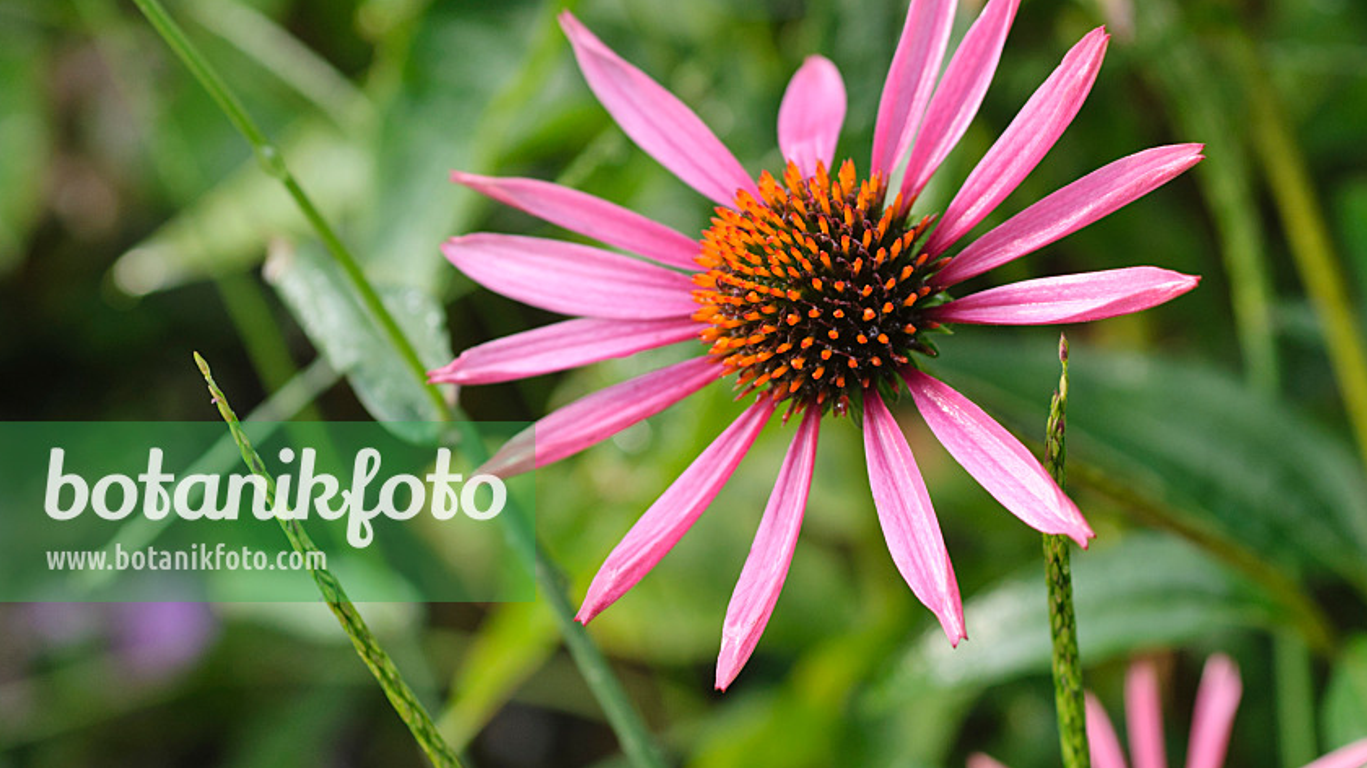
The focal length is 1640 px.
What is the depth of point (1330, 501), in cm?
26.8
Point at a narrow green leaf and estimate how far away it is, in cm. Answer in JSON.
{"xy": [1105, 610], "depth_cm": 25.7}
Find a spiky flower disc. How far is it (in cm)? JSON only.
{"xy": [814, 287], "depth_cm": 20.3}
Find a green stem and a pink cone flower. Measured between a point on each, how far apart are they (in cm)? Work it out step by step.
Green stem: pixel (1336, 319), depth ≈ 26.0 cm
Pink cone flower: pixel (811, 290), depth ≈ 20.5 cm
Offset in the image plane ≈ 8.7 cm
Depth offset = 26.0 - 20.5 = 5.5 cm
Distance = √(offset in the image plane² + depth offset²) = √(8.7² + 5.5²) = 10.3 cm
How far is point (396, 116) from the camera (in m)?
0.325
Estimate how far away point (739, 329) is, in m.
0.206
